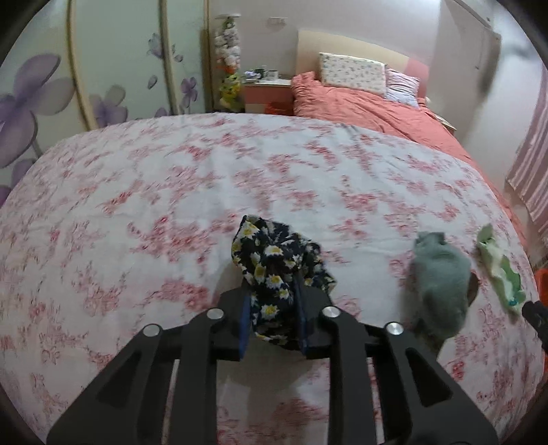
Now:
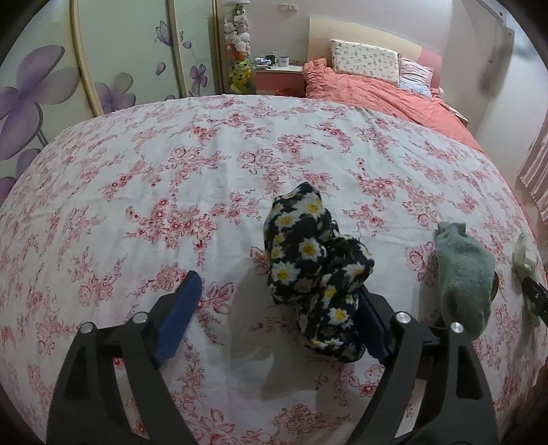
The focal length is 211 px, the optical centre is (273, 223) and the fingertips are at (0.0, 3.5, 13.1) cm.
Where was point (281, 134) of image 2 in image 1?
[270, 153]
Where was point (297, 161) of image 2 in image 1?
[286, 180]
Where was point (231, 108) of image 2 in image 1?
[223, 127]
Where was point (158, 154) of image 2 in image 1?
[155, 172]
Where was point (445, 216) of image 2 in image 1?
[426, 226]
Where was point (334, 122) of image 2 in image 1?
[320, 140]
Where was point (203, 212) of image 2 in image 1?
[202, 229]
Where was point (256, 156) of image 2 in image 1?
[248, 176]
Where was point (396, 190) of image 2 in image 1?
[378, 204]
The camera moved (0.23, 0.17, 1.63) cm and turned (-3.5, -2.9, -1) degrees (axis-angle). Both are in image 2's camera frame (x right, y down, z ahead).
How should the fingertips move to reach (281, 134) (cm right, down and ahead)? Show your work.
In image 1: (270, 153)
Lens distortion: small
Without the rotation = (270, 153) rotated by (3.5, 2.9, 1) degrees = (282, 138)
Shift in y = 138 - 134 = 4 px, too small to triangulate
Estimated depth: about 21.5 cm
Right of the camera: about 0.9 cm
Down from the camera: about -9.8 cm
From the fingertips = (right, down, depth) - fingertips = (0.9, -9.8, 21.5) - (0.0, 3.5, 13.1) = (0.9, -13.3, 8.4) cm
Between the fingers? no
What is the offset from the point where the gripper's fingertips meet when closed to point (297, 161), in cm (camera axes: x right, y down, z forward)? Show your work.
In image 1: (286, 180)
Lens distortion: small
Without the rotation = (286, 180) rotated by (3.5, 2.9, 1) degrees = (298, 166)
Shift in y = 166 - 161 = 5 px, too small to triangulate
Estimated depth: about 18.5 cm
Right of the camera: about 2.2 cm
Down from the camera: about -5.7 cm
From the fingertips = (right, down, depth) - fingertips = (2.2, -5.7, 18.5) - (0.0, 3.5, 13.1) = (2.2, -9.2, 5.4) cm
Between the fingers? no
